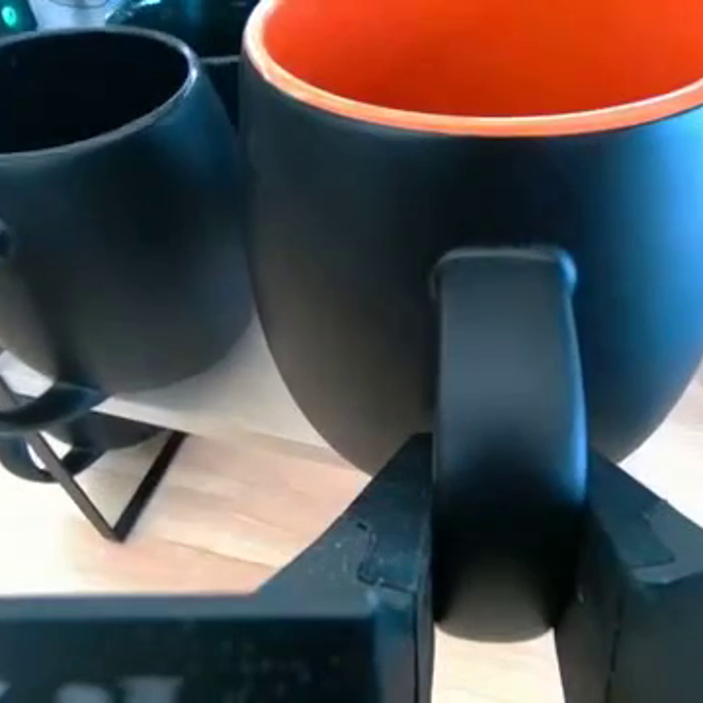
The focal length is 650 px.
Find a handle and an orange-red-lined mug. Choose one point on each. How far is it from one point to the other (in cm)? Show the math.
Handle: pixel (510, 422), depth ≈ 7.7 cm
Orange-red-lined mug: pixel (498, 143), depth ≈ 8.6 cm
Offset across the image ≈ 3.6 cm
Depth offset = 8.6 - 7.7 = 0.9 cm
Distance = sqrt(offset across the image^2 + depth offset^2) = sqrt(3.6^2 + 0.9^2) = 3.7 cm
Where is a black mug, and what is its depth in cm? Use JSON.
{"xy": [133, 270], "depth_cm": 19.2}
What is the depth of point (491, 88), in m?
0.15
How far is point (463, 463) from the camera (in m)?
0.08
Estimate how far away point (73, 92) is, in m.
0.23
